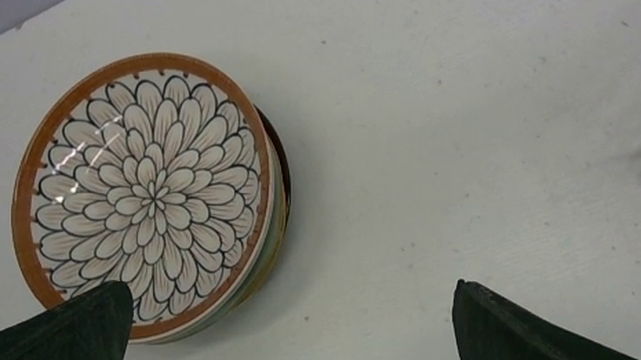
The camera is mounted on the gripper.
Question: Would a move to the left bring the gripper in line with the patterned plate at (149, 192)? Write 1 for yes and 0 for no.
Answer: 1

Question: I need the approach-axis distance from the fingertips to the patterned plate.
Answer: Something like 192 mm.

